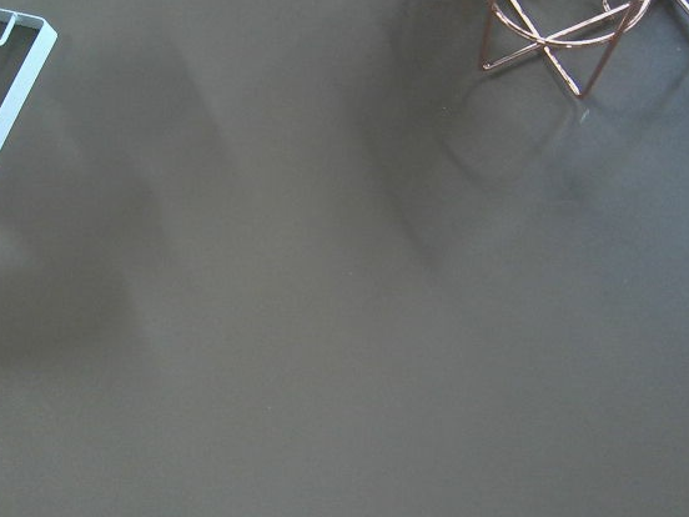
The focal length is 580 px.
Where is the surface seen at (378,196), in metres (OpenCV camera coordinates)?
(0.020, -0.036, 0.340)

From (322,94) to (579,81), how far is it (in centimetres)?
15.4

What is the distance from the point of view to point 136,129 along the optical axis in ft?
1.222

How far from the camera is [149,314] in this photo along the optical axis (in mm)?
335

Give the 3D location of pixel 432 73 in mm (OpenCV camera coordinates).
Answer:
(54, -114, 359)

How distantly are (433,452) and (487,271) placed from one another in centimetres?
10.1

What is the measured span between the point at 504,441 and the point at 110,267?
0.244 meters

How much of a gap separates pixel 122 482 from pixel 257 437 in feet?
0.252

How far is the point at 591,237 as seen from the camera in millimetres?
319

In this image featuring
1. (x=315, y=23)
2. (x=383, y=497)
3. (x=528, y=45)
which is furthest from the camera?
(x=315, y=23)

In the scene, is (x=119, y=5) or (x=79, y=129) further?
(x=119, y=5)

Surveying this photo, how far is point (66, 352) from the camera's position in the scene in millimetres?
334

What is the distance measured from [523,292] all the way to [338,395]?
114mm

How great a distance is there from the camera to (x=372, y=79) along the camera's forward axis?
1.191ft

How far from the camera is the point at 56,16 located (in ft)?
1.335

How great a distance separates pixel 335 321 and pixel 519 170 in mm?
137

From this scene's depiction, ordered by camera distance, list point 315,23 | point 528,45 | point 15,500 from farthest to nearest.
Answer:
point 315,23 → point 528,45 → point 15,500

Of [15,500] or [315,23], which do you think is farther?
[315,23]

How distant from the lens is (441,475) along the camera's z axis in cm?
29.2

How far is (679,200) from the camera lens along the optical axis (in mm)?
319

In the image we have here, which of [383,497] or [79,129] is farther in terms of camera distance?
[79,129]

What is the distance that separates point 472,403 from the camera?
30.1cm

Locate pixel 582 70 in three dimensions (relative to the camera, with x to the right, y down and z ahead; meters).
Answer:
(0.141, -0.112, 0.347)
